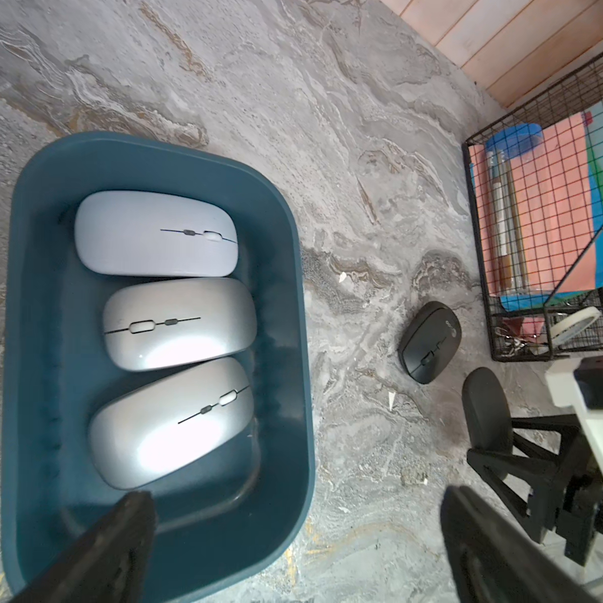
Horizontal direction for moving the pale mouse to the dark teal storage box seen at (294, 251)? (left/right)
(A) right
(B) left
(A)
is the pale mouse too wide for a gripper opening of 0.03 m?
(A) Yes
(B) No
(A)
